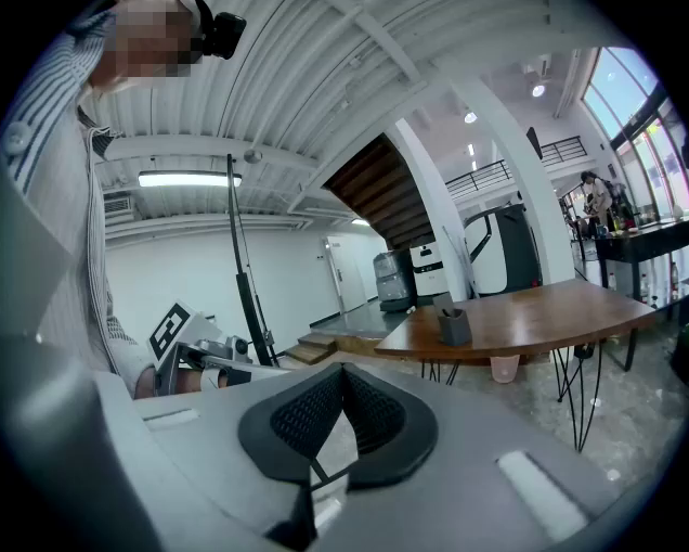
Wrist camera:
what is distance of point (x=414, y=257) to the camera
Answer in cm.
About 228.3 cm.
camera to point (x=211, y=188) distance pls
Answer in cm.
The depth is 183.3 cm.
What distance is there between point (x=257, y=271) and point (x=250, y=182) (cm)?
Just about 153.1 cm.
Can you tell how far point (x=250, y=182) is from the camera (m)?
I'd say 2.089 m.
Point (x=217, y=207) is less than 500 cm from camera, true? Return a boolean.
true
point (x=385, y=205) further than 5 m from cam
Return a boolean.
false
